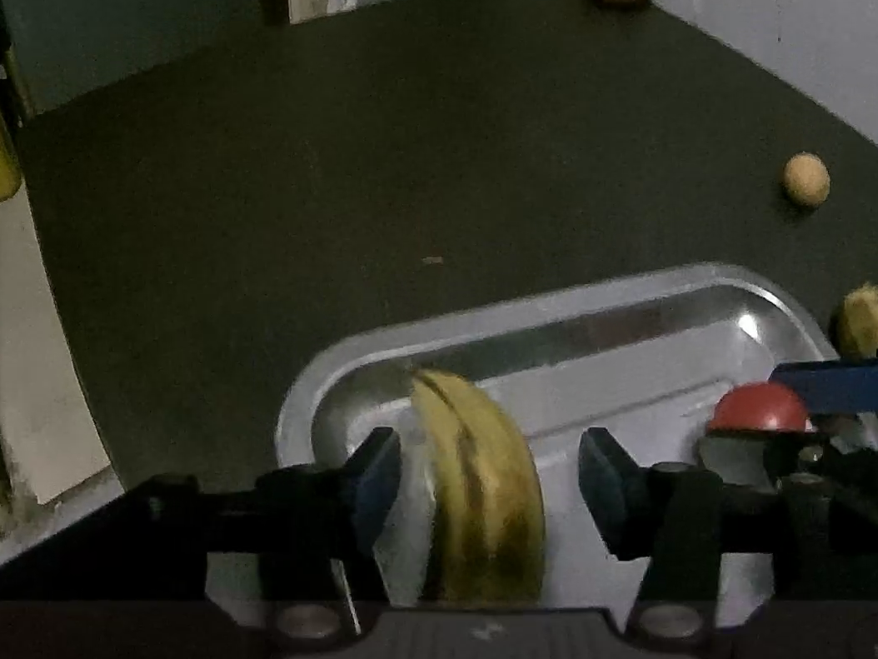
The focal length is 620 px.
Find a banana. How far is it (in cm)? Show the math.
Pixel: (483, 489)
Edges: (434, 492), (538, 479)
Apparent span = sqrt((538 - 434)**2 + (492 - 479)**2) = 105 px
Actual span ~ 2.8 cm
Depth = focal length * actual span / apparent span = 620 * 2.8 / 105 = 16.5 cm
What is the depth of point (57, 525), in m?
0.776
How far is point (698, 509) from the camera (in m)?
0.089
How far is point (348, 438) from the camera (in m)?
0.189
